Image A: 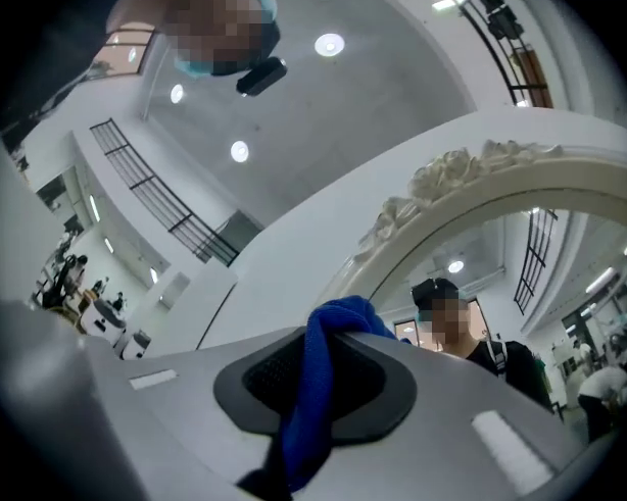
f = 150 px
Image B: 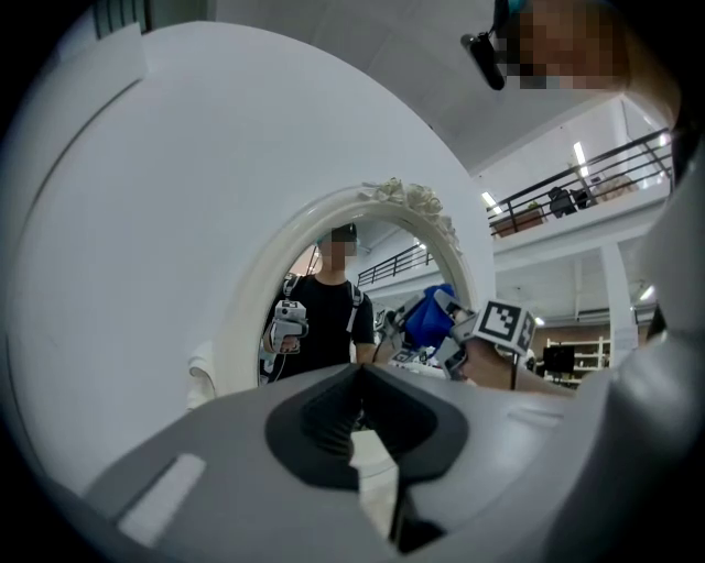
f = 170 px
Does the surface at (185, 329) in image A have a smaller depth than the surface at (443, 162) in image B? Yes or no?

no

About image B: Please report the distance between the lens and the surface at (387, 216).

approx. 0.34 m

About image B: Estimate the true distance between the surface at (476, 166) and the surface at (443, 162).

approx. 3.83 m

